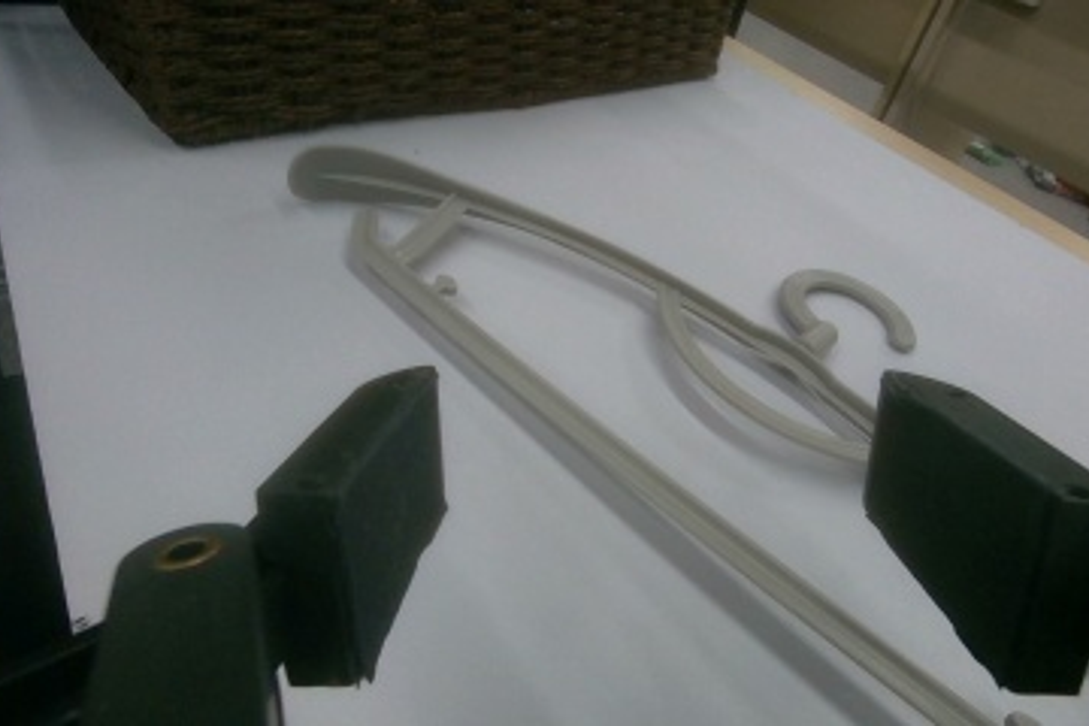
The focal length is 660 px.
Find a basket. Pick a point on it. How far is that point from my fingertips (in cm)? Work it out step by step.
Where the fingertips would meet: at (647, 401), depth ≈ 11.2 cm
Basket: at (237, 68), depth ≈ 29.7 cm
Forward = object depth - fingertip depth = 29.7 - 11.2 = 18.5 cm
Right of the fingertips ≈ -17.1 cm
Down from the fingertips ≈ -14.1 cm
Distance = √(forward² + right² + down²) = √(18.5² + (-17.1)² + (-14.1)²) = 28.9 cm
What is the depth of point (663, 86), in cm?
46.9
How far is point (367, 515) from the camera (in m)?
0.07
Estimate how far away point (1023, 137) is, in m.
1.27
